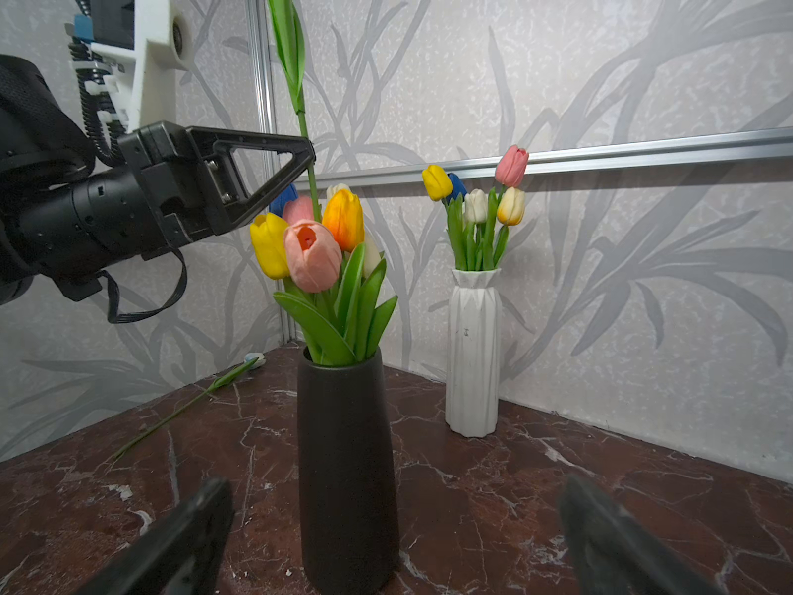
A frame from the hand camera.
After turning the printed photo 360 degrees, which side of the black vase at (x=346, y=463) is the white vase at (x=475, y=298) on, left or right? right
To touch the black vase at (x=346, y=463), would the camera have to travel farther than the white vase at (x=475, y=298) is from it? no
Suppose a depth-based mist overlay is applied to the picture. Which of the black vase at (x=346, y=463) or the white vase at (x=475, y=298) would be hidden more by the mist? the white vase
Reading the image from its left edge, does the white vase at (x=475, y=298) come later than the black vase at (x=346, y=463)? yes
